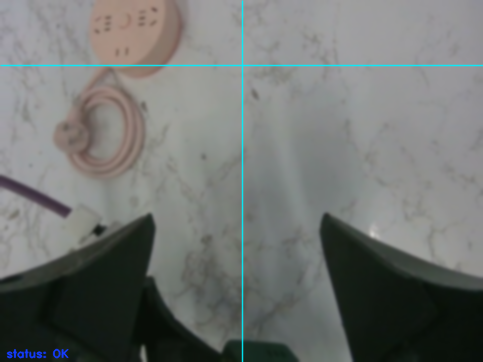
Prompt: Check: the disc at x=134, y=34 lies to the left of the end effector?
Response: Yep.

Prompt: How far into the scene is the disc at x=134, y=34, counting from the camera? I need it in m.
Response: It's 0.302 m away.

